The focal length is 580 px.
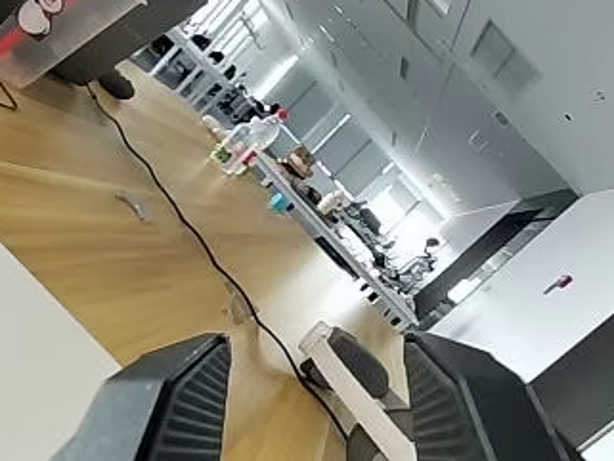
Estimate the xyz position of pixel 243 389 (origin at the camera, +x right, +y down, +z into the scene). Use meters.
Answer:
(-0.055, 0.138, 0.493)

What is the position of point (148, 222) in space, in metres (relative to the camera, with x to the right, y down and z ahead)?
(-0.177, -0.007, 0.663)

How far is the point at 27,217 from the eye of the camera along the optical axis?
1.502 ft

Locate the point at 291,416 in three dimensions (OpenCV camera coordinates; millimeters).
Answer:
(-15, 173, 524)

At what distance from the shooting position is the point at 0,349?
0.308m

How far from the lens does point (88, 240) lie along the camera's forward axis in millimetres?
512

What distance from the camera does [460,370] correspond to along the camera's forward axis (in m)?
0.075

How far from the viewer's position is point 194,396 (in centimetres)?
7.8

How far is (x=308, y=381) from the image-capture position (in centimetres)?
63.2

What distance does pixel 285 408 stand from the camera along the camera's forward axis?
525 millimetres

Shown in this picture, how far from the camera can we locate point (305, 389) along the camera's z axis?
0.607 m

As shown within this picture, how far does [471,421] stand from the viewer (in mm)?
65
